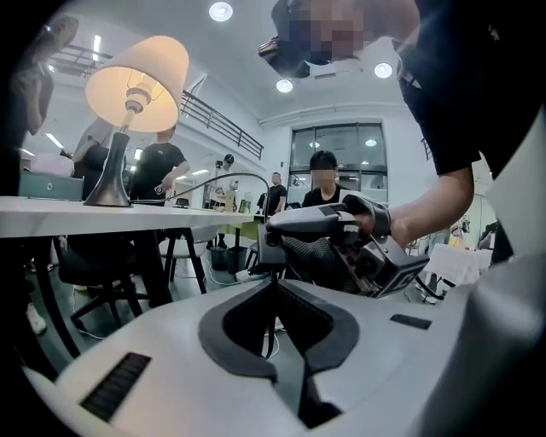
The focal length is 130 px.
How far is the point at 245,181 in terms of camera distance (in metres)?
5.53

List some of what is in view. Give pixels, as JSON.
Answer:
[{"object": "lit cream-shaded lamp", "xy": [136, 81]}, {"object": "white table", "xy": [84, 218]}]

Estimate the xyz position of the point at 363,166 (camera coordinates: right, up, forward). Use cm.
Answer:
(291.9, 170.2, 360.0)

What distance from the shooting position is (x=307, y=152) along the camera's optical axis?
14.846ft

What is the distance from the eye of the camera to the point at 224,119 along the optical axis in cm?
329.1

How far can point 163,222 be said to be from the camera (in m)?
0.11

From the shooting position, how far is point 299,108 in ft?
13.19

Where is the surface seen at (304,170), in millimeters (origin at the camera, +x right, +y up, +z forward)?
(1145, 1787, 4543)

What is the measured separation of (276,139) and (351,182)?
10.988ft

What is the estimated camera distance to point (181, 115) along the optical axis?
2036 mm

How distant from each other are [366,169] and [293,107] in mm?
3538

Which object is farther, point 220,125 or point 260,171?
point 260,171

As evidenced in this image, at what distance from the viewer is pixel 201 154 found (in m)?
3.46

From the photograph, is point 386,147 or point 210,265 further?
point 386,147

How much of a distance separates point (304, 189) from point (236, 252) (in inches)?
150.74

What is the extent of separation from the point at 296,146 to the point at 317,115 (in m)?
1.44

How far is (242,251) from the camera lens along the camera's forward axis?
144.5 centimetres

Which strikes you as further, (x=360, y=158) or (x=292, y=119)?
(x=292, y=119)
